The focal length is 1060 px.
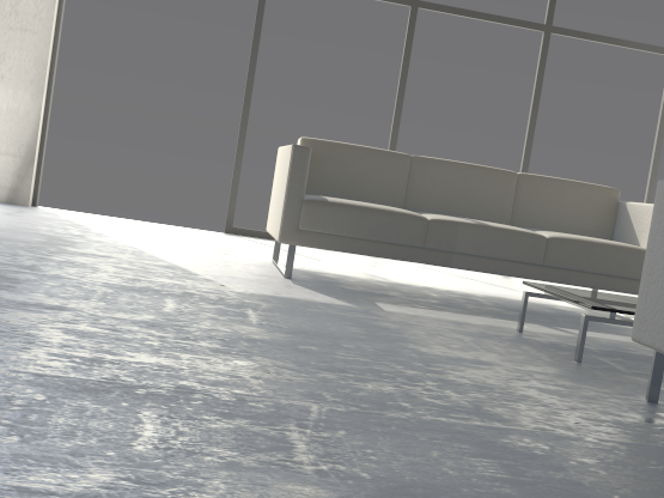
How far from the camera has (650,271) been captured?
2760 millimetres

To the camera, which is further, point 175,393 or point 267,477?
point 175,393

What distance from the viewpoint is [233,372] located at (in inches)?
93.0

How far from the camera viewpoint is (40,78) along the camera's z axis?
682 centimetres

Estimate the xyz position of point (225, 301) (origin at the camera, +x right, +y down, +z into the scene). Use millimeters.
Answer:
(-359, 177, 3605)

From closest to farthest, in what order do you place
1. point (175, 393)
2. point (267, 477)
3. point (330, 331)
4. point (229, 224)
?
point (267, 477) → point (175, 393) → point (330, 331) → point (229, 224)

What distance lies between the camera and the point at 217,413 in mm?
1952

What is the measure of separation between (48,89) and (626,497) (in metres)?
5.84

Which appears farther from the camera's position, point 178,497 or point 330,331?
point 330,331

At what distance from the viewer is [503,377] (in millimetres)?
2857

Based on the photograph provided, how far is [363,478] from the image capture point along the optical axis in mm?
1660

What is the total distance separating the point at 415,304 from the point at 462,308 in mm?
261

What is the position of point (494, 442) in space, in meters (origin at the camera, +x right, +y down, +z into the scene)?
(0.32, 0.38, 2.05)

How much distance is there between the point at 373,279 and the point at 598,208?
1242 mm

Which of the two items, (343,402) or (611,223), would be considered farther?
(611,223)

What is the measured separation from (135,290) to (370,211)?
1.48m

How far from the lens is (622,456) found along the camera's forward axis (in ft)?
6.86

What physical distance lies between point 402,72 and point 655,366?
4.72m

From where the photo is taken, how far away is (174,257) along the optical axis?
4.89 metres

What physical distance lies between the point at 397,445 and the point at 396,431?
0.37ft

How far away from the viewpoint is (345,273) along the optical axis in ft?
17.9

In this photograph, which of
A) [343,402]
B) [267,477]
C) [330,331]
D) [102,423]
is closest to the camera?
[267,477]

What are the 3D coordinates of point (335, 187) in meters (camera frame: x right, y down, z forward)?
(0.02, -0.31, 5.31)
